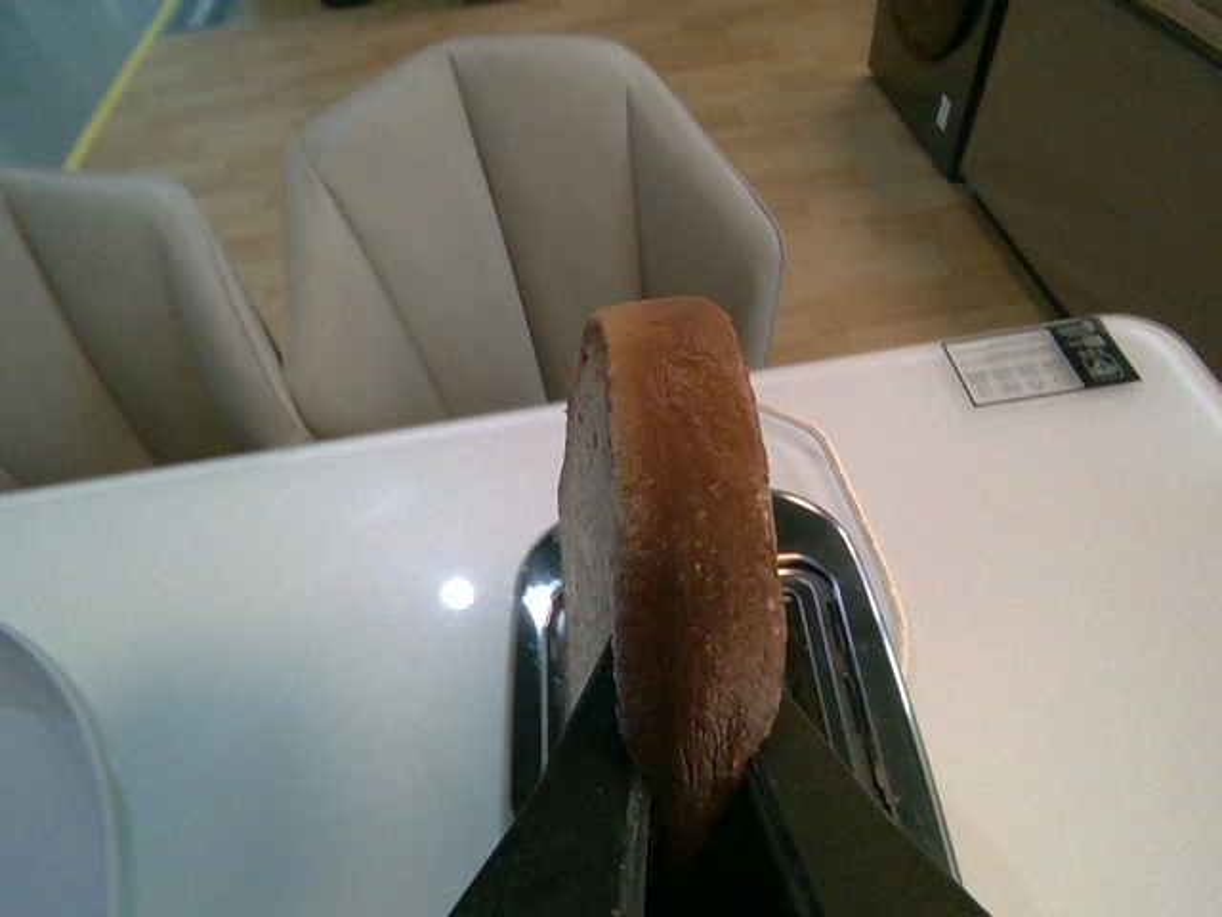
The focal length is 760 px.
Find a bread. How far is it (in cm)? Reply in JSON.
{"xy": [669, 533], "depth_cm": 7.4}
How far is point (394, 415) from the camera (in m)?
0.770
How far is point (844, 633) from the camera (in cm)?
30.2
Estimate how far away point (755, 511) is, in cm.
7.6
